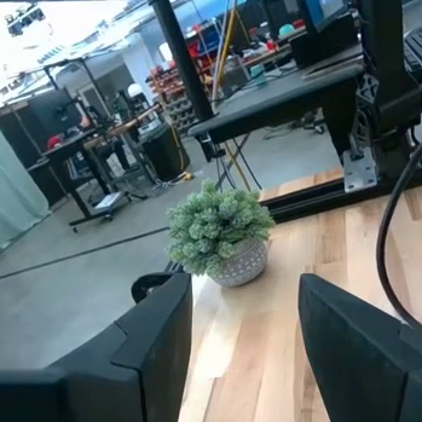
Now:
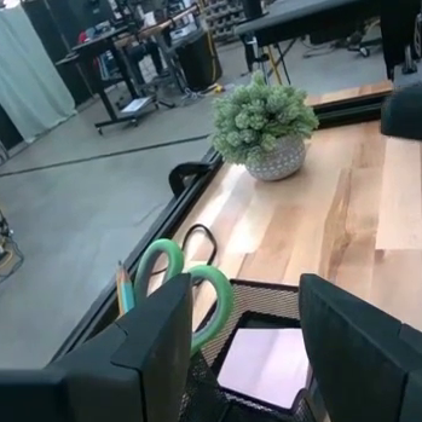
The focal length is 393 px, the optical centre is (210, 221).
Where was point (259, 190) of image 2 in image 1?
[225, 297]
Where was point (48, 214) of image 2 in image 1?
[24, 322]
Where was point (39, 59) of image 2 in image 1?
[12, 167]
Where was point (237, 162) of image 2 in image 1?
[197, 273]
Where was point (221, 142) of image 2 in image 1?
[178, 253]
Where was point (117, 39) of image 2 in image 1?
[86, 141]
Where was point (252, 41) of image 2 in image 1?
[207, 139]
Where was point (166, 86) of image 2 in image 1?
[136, 179]
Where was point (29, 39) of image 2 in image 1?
[1, 149]
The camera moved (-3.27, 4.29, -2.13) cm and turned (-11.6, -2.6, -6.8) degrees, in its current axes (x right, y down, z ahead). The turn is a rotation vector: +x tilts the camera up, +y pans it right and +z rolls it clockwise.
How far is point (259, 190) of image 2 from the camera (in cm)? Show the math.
Same point in image 1: (225, 297)
Lens distortion: small
With the camera's turn undone = (225, 297) rotated by (11.6, 2.6, 6.8) degrees = (238, 219)
Parallax in y = 219 - 190 = 29 px
Pixels from centre = 219 - 221 = -2 px
Depth = (focal length * move down - pixels from centre * move ahead) / parallax = (393 * 4.29 - (-2) * (-2.13)) / 29 = (1685.97 - 4.26) / 29 = 1681.71 / 29 = 58.0 cm
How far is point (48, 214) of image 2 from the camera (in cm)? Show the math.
Same point in image 1: (24, 322)
Lens distortion: small
With the camera's turn undone = (24, 322) rotated by (11.6, 2.6, 6.8) degrees = (44, 219)
Parallax in y = 219 - 214 = 5 px, too small to triangulate
Depth by eye: about 309.9 cm
